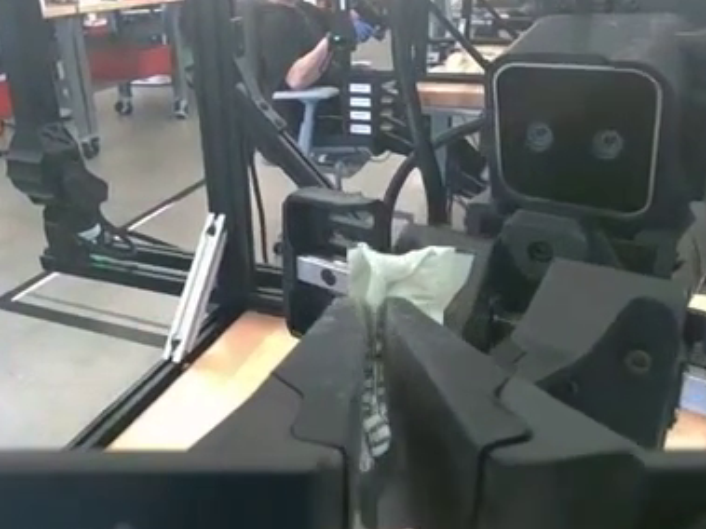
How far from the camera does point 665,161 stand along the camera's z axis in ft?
0.529

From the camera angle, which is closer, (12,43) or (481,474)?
(481,474)

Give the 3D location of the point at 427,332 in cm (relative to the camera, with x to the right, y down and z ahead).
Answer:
(1.1, 1.0, 9.4)

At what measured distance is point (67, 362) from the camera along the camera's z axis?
204.4cm

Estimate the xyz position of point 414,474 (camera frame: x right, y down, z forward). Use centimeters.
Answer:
(0.9, 3.0, 9.1)

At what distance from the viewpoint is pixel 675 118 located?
6.15 inches

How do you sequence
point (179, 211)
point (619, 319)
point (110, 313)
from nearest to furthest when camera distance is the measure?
point (619, 319) < point (110, 313) < point (179, 211)

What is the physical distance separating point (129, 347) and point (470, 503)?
7.312 ft

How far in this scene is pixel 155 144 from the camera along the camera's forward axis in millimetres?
4391

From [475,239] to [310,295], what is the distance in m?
0.073

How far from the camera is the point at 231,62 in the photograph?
0.545 meters

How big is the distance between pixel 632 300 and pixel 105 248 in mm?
709

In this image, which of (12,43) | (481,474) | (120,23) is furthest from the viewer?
(120,23)

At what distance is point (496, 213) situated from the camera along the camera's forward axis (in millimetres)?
190

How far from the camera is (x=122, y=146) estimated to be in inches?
171.64

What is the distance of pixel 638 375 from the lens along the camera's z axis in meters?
0.150

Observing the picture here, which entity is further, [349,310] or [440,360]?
[349,310]

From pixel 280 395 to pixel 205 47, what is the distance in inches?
21.01

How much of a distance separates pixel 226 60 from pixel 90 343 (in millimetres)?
1877

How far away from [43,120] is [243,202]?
0.264 m

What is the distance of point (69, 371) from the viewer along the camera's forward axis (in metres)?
1.999

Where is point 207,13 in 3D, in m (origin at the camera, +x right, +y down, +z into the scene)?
(-0.132, -0.227, 0.531)

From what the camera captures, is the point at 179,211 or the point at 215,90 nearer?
the point at 215,90
